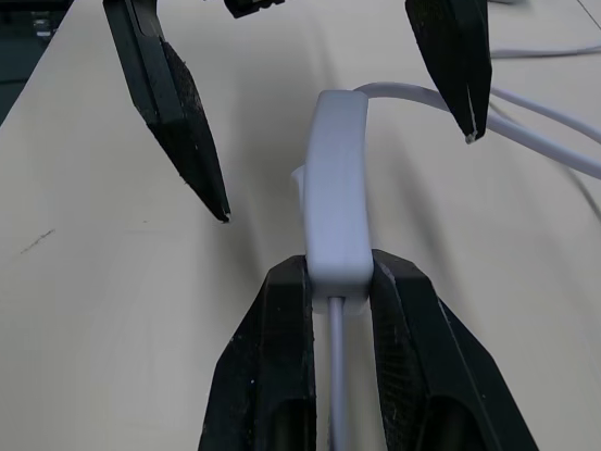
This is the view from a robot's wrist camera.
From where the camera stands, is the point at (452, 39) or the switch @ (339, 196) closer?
It's the switch @ (339, 196).

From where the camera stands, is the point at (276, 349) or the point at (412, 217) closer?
It's the point at (276, 349).

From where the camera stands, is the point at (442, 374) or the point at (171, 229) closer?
It's the point at (442, 374).

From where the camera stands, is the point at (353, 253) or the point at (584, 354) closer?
It's the point at (353, 253).

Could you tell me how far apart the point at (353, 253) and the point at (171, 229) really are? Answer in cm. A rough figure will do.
I get 13 cm.

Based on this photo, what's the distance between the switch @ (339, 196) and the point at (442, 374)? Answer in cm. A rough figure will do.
That's roughly 5 cm.

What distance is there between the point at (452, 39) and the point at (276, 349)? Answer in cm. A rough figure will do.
Estimated: 10 cm.

